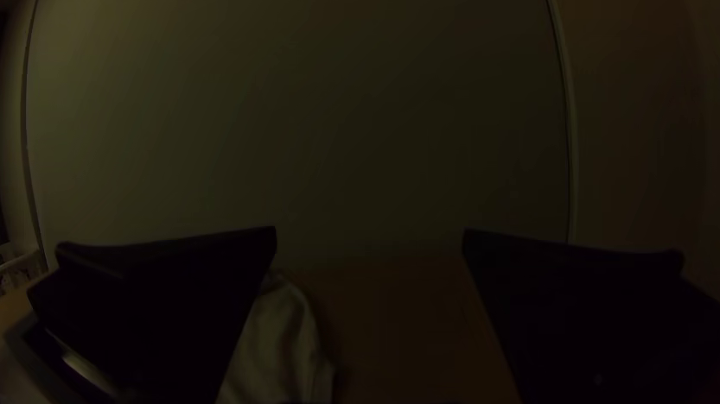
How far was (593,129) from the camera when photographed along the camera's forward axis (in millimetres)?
544

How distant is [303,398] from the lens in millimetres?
254

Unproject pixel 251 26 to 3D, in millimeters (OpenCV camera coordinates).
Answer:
(-233, -361, 514)

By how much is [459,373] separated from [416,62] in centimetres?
54.4

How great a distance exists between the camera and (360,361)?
311 millimetres

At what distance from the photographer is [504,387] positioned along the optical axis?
227 mm

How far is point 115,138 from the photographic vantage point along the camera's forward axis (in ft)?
1.84

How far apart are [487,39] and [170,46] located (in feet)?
2.38

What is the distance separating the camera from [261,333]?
368 mm

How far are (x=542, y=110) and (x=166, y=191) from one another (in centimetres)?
90.0

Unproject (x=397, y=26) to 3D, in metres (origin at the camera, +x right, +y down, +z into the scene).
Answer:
(0.075, -0.356, 0.525)

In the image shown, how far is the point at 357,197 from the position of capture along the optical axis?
602 mm

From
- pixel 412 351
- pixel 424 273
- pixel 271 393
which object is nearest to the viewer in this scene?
pixel 271 393

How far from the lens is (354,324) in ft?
1.27

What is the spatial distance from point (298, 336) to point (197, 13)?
67.7 centimetres

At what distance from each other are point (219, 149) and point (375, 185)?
337 millimetres

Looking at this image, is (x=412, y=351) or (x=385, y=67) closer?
(x=412, y=351)

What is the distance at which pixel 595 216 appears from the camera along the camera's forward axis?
1.897ft

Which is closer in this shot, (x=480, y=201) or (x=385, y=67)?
(x=385, y=67)

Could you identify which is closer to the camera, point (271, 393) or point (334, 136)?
point (271, 393)

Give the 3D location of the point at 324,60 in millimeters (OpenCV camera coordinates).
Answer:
(-73, -278, 539)

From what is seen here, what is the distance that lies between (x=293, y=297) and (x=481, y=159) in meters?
0.46

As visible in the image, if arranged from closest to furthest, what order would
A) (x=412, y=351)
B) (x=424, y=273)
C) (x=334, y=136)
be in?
(x=412, y=351) < (x=424, y=273) < (x=334, y=136)
